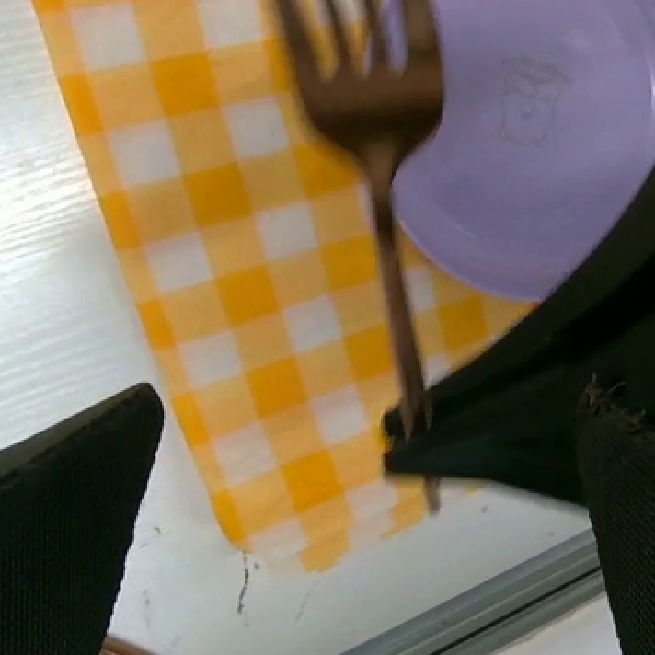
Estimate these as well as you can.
### gripper has to go right for the plate seen at 573,34?
[A] No
[B] Yes
B

### How far must I push the gripper forward so the fingertips line up with the yellow-and-white checked cloth seen at 234,218?
[A] 29.2 cm
[B] 16.7 cm
B

### Lateral offset, tool tip to the yellow-and-white checked cloth seen at 234,218?
[A] 6.9 cm left
[B] 6.9 cm right
A

### What's the depth to the plate seen at 573,34?
[A] 75.9 cm
[B] 37.7 cm
[C] 152.8 cm
[D] 307.5 cm
B

